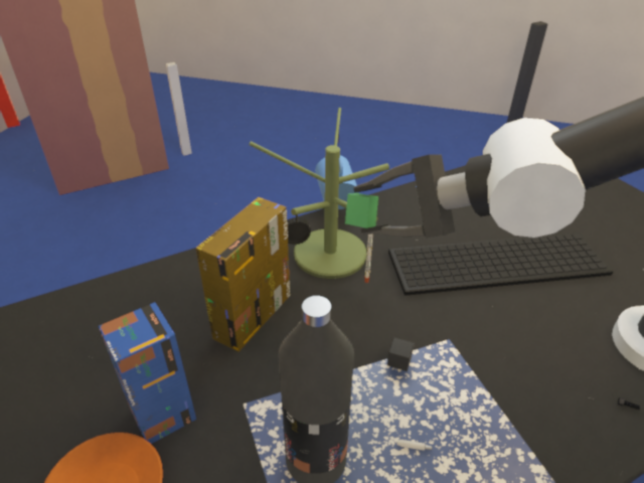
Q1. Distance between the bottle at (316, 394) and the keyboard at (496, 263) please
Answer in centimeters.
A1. 61.5

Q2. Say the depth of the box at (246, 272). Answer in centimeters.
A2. 82.5

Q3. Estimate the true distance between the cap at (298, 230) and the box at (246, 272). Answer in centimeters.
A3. 18.7

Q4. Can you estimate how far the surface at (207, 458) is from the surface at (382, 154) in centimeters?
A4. 226.1

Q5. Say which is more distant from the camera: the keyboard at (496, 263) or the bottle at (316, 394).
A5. keyboard

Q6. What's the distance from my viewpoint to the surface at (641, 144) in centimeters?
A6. 60.8

